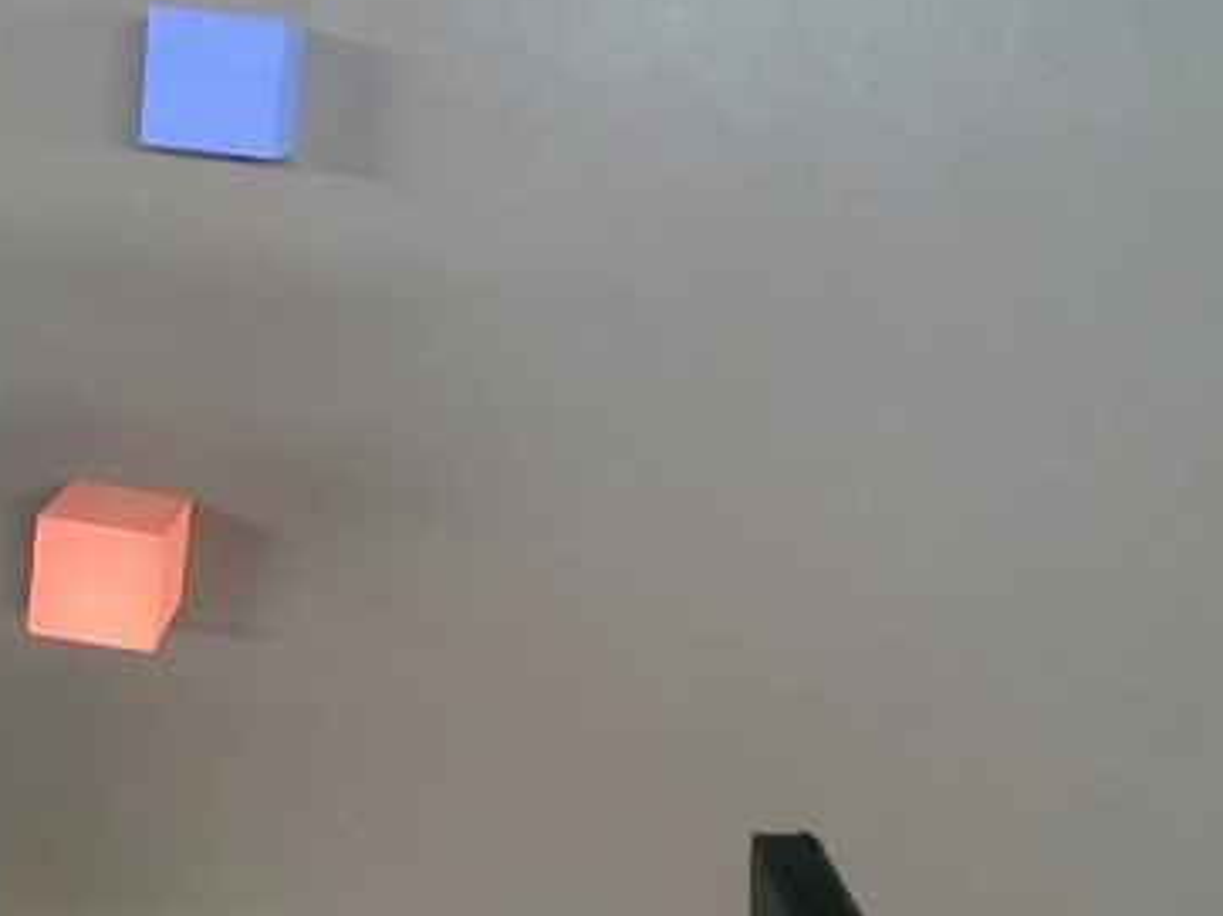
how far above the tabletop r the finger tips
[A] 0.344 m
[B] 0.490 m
[B] 0.490 m
